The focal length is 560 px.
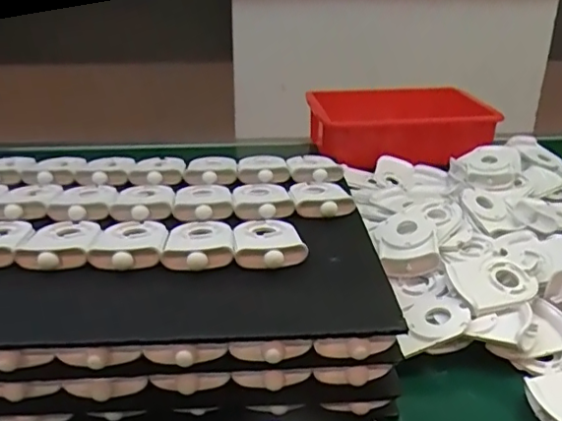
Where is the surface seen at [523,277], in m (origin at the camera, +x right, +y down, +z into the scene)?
(0.229, 0.064, 0.527)

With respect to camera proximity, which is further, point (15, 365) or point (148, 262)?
point (148, 262)

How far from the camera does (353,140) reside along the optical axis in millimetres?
914

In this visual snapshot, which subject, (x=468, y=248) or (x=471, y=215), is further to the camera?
(x=471, y=215)

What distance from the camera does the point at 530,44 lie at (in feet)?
4.762

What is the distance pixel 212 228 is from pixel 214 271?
0.216 ft

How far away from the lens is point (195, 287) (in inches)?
17.48

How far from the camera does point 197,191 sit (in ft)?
1.962

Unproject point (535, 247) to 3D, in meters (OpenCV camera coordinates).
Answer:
(0.274, 0.040, 0.598)

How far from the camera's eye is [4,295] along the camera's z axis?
17.66 inches

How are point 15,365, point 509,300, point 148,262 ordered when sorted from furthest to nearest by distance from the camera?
point 509,300 → point 148,262 → point 15,365

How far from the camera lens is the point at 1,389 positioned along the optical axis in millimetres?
386

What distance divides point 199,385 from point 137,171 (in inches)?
11.25

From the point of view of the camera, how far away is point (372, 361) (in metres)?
0.398

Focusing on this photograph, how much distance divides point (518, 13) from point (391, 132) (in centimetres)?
89.7

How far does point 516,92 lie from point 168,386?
1.360 meters

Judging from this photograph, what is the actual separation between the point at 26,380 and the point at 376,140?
0.665m

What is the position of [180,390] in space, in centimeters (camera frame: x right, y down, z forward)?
(-7.2, 12.9, 40.0)

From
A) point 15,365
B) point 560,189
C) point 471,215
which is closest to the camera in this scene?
point 15,365

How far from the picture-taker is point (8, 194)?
1.828ft

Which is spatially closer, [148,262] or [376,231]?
[148,262]

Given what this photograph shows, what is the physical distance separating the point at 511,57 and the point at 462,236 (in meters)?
1.104

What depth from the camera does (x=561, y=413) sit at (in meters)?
0.409
